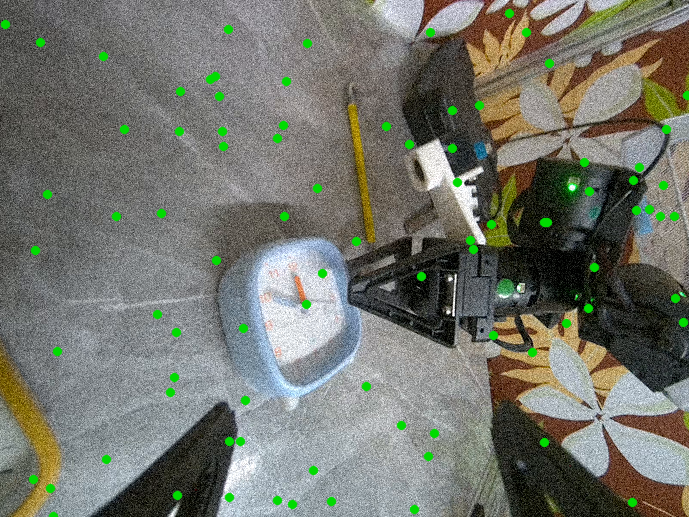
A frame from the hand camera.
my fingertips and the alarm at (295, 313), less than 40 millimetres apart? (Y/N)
N.
